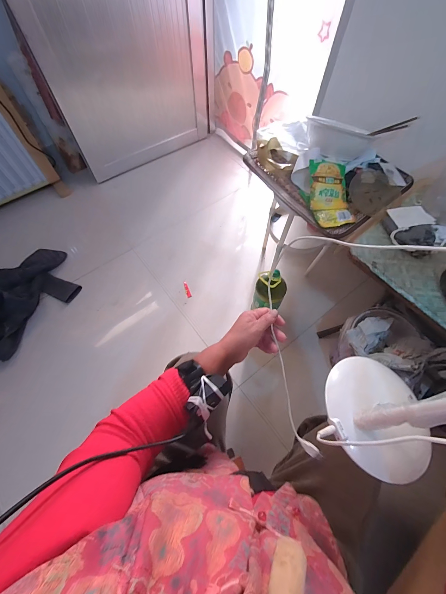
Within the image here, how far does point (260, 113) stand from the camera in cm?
133.0

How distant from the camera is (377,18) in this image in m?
0.728

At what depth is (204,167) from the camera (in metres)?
1.805

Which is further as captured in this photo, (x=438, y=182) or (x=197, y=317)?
(x=197, y=317)

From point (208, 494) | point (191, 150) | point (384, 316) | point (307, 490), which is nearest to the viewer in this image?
point (208, 494)

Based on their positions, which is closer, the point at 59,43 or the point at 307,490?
the point at 307,490

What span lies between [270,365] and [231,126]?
4.719ft

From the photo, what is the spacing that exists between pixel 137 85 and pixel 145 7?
28.1cm

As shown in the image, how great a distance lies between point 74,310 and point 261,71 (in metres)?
1.417

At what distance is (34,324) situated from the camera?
1097 mm

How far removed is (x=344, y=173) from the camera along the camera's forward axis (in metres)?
0.711

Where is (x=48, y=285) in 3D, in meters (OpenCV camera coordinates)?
(-0.770, -0.050, 1.126)

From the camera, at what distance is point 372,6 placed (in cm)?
71.9

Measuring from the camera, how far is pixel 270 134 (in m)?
0.822

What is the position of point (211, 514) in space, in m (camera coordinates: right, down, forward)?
(-0.012, 0.219, 0.257)

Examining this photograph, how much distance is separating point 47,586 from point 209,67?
188.4cm

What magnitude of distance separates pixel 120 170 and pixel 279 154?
116.8cm

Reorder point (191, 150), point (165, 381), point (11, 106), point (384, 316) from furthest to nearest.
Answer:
point (191, 150)
point (11, 106)
point (384, 316)
point (165, 381)

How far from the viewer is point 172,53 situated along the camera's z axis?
1.231 metres

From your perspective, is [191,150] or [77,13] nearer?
[77,13]

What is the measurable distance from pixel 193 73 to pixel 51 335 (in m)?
1.500

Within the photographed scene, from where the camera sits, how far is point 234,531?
0.830 feet

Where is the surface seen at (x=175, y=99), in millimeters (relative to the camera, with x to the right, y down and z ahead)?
(-263, -1092, 1413)
